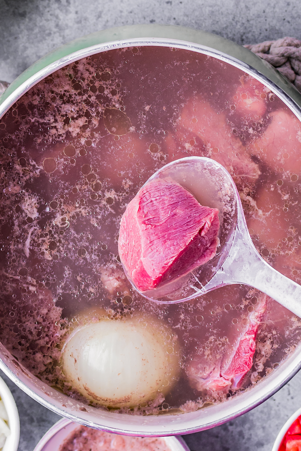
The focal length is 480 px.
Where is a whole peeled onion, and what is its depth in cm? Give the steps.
Pixel: (122, 360)
Endpoints: (62, 363), (178, 358)
Apparent size = sqrt((178 - 62)**2 + (363 - 358)**2) = 116 px
Actual size ~ 8.3 cm
Depth = focal length * actual size / apparent size = 480 * 8.3 / 116 = 34.3 cm
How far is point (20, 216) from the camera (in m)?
0.345
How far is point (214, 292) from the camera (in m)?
0.354
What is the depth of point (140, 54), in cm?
33.3
